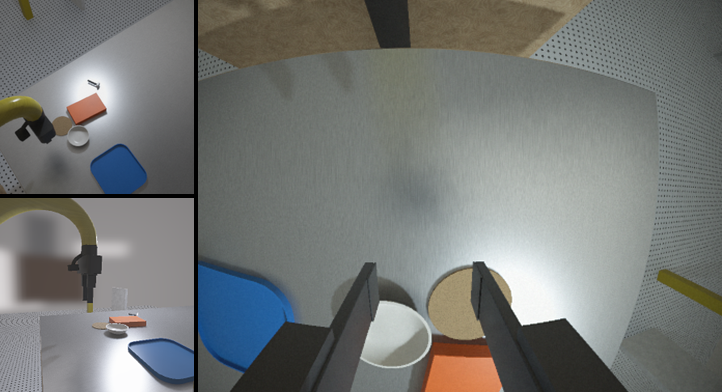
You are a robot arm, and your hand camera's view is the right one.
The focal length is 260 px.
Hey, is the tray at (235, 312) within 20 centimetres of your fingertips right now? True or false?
False
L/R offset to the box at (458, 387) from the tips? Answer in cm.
Right: 4.0 centimetres
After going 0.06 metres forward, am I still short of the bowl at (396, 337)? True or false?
True
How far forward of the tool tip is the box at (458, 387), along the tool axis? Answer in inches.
~4.1 inches
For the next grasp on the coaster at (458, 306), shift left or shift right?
Right
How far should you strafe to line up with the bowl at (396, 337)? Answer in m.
Left: 0.032 metres
